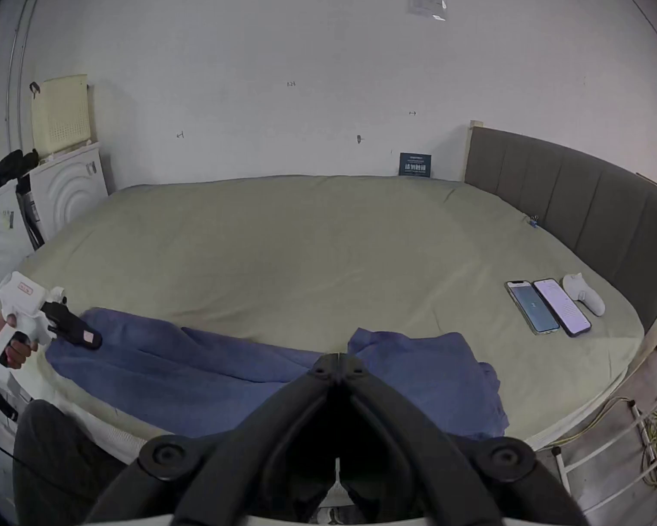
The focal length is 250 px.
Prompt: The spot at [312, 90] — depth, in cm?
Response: 97.9 cm

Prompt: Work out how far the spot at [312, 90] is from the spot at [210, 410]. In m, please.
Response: 1.240 m

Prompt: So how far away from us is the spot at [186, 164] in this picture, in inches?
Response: 45.6 in

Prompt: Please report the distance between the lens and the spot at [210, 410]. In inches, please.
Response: 8.7 in

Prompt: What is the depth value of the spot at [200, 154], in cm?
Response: 113.3 cm

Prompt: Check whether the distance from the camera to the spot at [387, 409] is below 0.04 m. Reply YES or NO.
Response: NO

